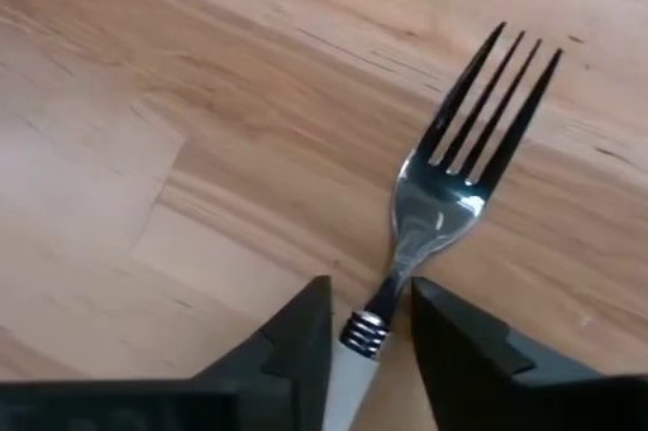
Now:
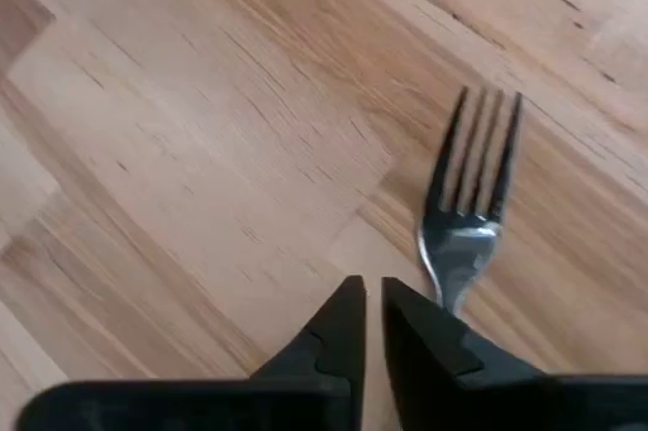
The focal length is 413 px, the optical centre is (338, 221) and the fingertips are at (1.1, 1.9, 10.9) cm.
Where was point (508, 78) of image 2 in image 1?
[276, 15]
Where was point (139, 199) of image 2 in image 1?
out of view
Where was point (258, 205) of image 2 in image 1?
[49, 224]
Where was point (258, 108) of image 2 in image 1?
[25, 119]
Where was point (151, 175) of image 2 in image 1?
out of view
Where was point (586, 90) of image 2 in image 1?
[360, 7]
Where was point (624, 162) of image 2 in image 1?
[418, 71]
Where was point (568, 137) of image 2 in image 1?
[354, 59]
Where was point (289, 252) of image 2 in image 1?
[95, 264]
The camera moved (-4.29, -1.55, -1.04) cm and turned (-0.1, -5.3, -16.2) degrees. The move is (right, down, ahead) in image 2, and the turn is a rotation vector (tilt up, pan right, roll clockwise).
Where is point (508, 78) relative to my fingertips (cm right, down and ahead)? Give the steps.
Same point in image 1: (276, 15)
Lens distortion: small
Without the rotation = (276, 15) rotated by (0.1, 5.3, 16.2) degrees = (374, 11)
Parallax in x = 374 - 508 = -134 px
Pixels from centre = 374 - 338 = 36 px
Depth = (focal length * move right - pixels from centre * move ahead) / parallax = (413 * (-4.29) - 36 * (-1.04)) / (-134) = (-1771.77 - (-37.44)) / (-134) = -1734.33 / (-134) = 12.9 cm
Right of the camera = (x - centre x) * depth / focal length = (508 - 338) * 12.9 / 413 = 5.3 cm
Down from the camera = (y - centre y) * depth / focal length = (78 - 221) * 12.9 / 413 = -4.5 cm
Offset = (right, down, depth) - fingertips = (5.3, -4.5, 12.9) - (1.1, 1.9, 10.9) = (4.2, -6.4, 2.0) cm
If I closed now, would that point be between the fingertips? no
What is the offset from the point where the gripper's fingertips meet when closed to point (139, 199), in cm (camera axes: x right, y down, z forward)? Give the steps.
Same point in image 1: out of view, so can't triangulate
Depth by eye: about 14.2 cm
Right of the camera = (x - centre x) * depth / focal length = (139 - 338) * 14.2 / 413 = -6.8 cm
Down from the camera = (y - centre y) * depth / focal length = (199 - 221) * 14.2 / 413 = -0.8 cm
Offset = (right, down, depth) - fingertips = (-6.8, -0.8, 14.2) - (1.1, 1.9, 10.9) = (-7.9, -2.7, 3.3) cm
If I closed now, would that point be between the fingertips? no
